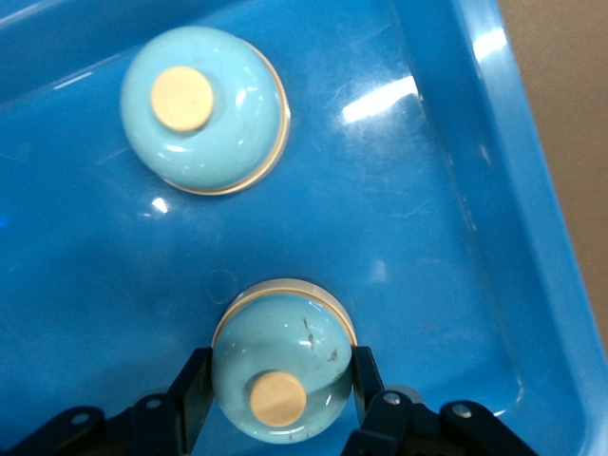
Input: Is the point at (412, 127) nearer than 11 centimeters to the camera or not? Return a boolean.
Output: false
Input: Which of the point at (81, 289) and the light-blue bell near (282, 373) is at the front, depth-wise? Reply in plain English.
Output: When the point at (81, 289) and the light-blue bell near (282, 373) are compared by distance to the camera, the closer is the light-blue bell near (282, 373).
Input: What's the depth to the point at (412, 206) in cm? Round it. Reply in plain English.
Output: From the viewpoint of this photo, the point at (412, 206) is 16 centimeters away.
